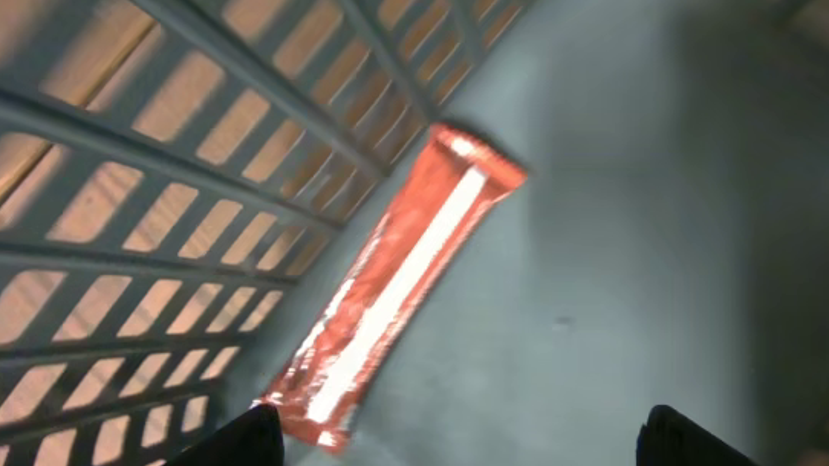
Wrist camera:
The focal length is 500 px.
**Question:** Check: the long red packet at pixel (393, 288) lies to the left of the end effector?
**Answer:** yes

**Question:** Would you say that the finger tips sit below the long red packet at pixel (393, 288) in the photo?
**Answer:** yes

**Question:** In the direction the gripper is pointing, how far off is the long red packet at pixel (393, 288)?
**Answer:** 0.15 m

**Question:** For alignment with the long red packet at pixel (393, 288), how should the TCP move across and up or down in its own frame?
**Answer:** 0.03 m to the left; 0.05 m down

